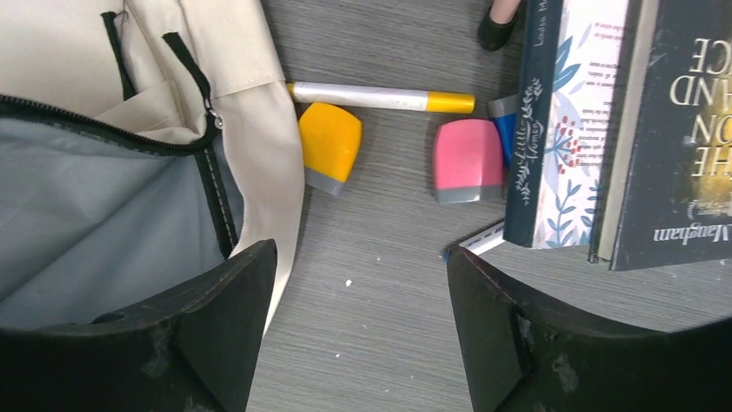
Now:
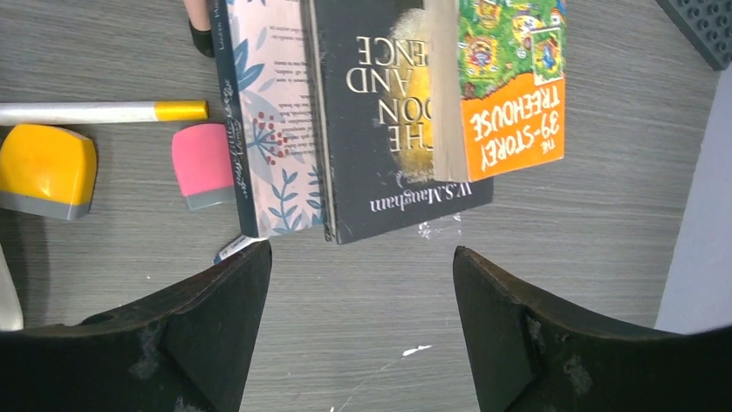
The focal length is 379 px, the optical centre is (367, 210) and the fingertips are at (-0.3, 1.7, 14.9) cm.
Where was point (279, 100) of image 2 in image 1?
[584, 105]
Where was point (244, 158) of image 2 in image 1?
[537, 163]
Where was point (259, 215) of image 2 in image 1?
[538, 225]
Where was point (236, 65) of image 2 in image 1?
[556, 64]
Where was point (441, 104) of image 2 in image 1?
out of view
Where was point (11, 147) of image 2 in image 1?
[306, 123]
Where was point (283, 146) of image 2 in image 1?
[576, 155]
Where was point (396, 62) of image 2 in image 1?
[728, 71]
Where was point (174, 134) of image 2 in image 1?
[439, 126]
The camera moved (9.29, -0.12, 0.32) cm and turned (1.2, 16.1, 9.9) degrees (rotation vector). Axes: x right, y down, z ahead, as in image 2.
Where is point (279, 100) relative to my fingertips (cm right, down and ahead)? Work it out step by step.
Same point in image 1: (584, 105)
Lens distortion: small
With the camera's turn undone = (584, 105) rotated by (-1.2, -16.1, -9.9) degrees = (441, 100)
Disparity in x = 441 - 279 = 162 px
Pixels from centre = 441 - 367 = 74 px
Depth = (focal length × move right - pixels from centre × move ahead) / disparity = (379 × 9.29 - 74 × 0.32) / 162 = (3520.91 - 23.68) / 162 = 3497.23 / 162 = 21.6 cm
Right of the camera = (x - centre x) × depth / focal length = (279 - 367) × 21.6 / 379 = -5.0 cm
Down from the camera = (y - centre y) × depth / focal length = (100 - 210) × 21.6 / 379 = -6.3 cm
Offset = (right, down, depth) - fingertips = (-5.0, -6.3, 21.6) - (-0.3, 1.7, 14.9) = (-4.7, -8.0, 6.7) cm
Between the fingers? no
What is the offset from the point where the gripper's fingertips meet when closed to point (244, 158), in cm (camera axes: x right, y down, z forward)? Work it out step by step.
Same point in image 1: (537, 163)
Lens distortion: small
With the camera's turn undone = (537, 163) rotated by (-1.2, -16.1, -9.9) degrees = (412, 157)
Disparity in x = 412 - 244 = 168 px
Pixels from centre = 412 - 367 = 45 px
Depth = (focal length × move right - pixels from centre × move ahead) / disparity = (379 × 9.29 - 45 × 0.32) / 168 = (3520.91 - 14.4) / 168 = 3506.51 / 168 = 20.9 cm
Right of the camera = (x - centre x) × depth / focal length = (244 - 367) × 20.9 / 379 = -6.8 cm
Down from the camera = (y - centre y) × depth / focal length = (158 - 210) × 20.9 / 379 = -2.9 cm
Offset = (right, down, depth) - fingertips = (-6.8, -2.9, 20.9) - (-0.3, 1.7, 14.9) = (-6.5, -4.6, 6.0) cm
Between the fingers? no
